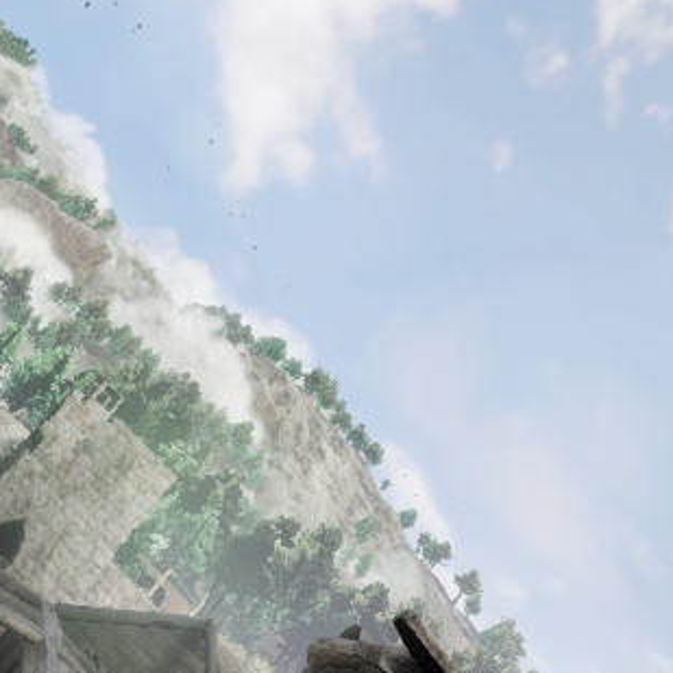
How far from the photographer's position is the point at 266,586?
6895 centimetres

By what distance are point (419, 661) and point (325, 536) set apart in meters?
63.8

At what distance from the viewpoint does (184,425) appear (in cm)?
7757

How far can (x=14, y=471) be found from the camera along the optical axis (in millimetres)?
29928

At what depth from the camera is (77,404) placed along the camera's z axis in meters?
36.7

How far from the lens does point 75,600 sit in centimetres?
3073

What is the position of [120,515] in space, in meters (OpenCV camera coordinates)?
(-10.02, 7.89, 31.99)

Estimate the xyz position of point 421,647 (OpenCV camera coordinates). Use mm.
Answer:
(643, 2730, 7168)

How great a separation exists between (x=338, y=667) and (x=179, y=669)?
1802cm

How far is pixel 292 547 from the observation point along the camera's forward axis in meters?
69.7

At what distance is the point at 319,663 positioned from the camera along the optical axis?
10.0 metres

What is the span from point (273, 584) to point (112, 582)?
35.1 metres

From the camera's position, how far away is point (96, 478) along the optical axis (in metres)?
31.6

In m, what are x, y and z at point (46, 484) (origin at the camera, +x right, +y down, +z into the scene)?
(-13.04, 6.47, 30.55)

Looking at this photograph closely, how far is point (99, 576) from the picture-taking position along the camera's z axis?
1276 inches
